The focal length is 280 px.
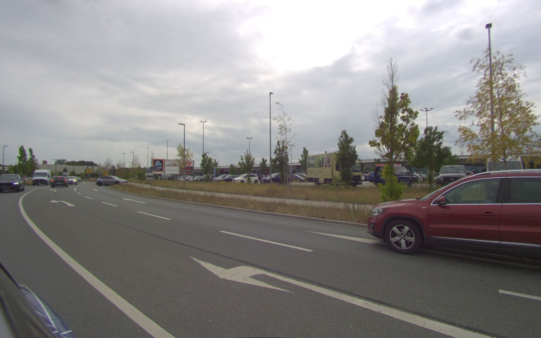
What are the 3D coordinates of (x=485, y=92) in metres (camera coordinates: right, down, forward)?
(10.25, -3.43, 13.15)

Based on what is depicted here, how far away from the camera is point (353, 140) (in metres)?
24.7

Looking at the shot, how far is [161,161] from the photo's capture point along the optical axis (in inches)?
2101

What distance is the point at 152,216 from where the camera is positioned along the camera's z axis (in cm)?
1074

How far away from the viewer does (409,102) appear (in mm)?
9524

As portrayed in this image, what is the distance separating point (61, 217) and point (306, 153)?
40.4 metres

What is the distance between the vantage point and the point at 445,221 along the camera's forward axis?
5196 millimetres

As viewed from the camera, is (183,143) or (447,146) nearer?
(447,146)

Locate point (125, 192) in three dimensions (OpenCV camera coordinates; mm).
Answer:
(-13664, 2340, 27243)

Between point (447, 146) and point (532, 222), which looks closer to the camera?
point (532, 222)

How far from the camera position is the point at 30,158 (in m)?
59.1

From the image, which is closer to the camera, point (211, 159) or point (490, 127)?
point (490, 127)

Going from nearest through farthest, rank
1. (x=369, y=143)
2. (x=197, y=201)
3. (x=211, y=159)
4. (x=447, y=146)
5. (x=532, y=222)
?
(x=532, y=222), (x=369, y=143), (x=197, y=201), (x=447, y=146), (x=211, y=159)

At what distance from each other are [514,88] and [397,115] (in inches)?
281

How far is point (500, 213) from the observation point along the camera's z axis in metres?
4.63

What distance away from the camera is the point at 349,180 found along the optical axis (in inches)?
965

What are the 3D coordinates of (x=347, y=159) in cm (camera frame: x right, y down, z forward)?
(709, -75, 2445)

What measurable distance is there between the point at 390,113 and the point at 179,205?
37.6ft

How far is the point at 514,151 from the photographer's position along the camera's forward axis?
11.9 meters

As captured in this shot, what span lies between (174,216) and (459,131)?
1385 cm

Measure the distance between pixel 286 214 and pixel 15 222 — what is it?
365 inches

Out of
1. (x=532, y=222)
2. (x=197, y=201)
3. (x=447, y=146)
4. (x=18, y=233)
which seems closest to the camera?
(x=532, y=222)

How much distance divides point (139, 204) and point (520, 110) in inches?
747
